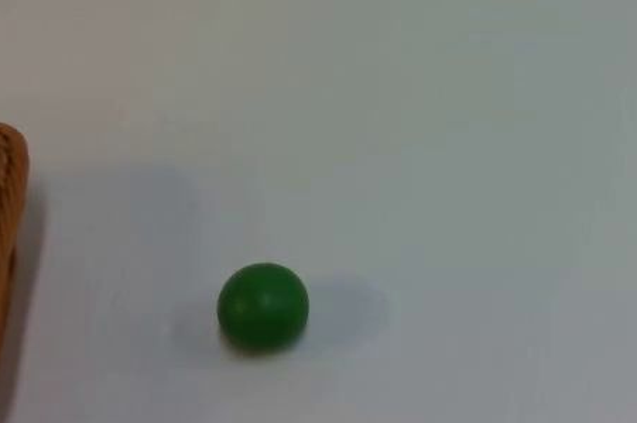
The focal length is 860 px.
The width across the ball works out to four centimetres.
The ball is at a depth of forty-two centimetres.
